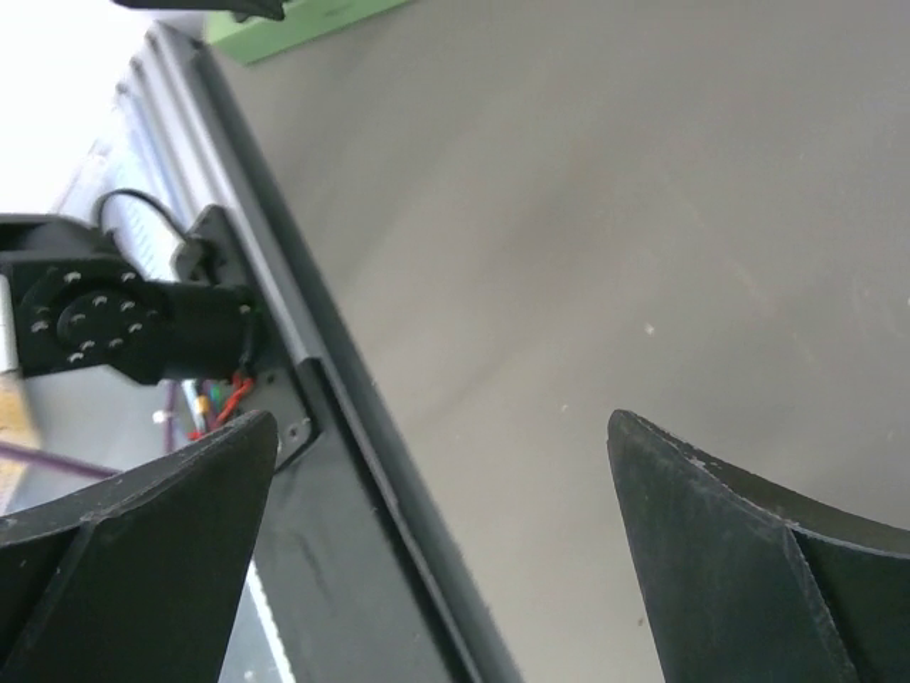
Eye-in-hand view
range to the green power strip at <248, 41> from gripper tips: 13 inches.
